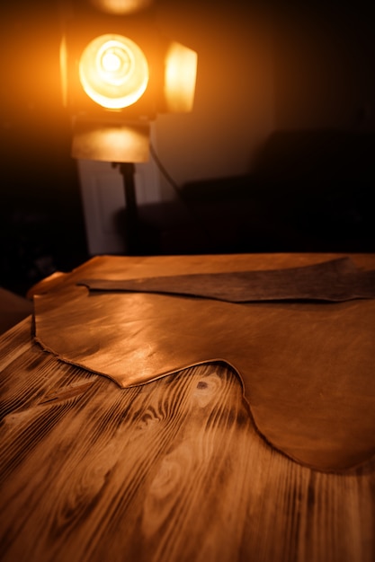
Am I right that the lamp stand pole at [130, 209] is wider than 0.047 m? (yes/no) no
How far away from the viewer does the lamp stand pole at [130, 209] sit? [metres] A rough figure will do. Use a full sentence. The depth of the lamp stand pole at [130, 209] is 1.4 m.
